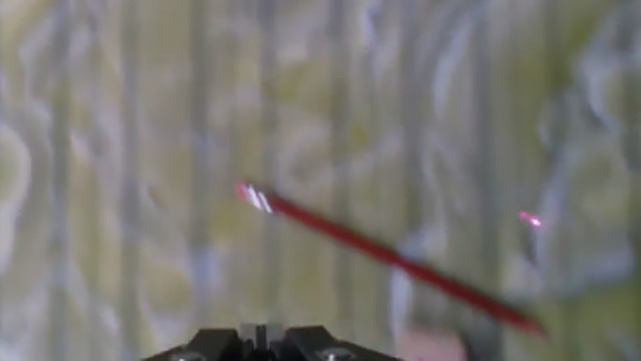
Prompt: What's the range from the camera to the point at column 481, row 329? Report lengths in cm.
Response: 44.6

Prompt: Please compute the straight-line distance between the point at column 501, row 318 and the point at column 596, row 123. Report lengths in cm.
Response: 12.2

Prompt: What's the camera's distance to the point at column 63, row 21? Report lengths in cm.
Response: 44.5

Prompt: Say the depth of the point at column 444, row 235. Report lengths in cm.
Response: 44.7

